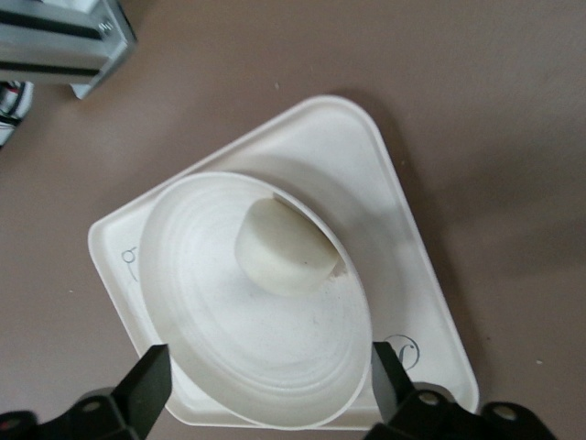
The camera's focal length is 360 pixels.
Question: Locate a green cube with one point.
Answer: The camera can't see the green cube from here.

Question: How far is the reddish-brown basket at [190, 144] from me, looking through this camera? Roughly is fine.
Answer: I don't see any reddish-brown basket in this image.

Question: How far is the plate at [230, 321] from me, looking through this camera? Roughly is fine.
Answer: 0.30 m from the camera.

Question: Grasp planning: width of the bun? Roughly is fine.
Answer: About 0.06 m.

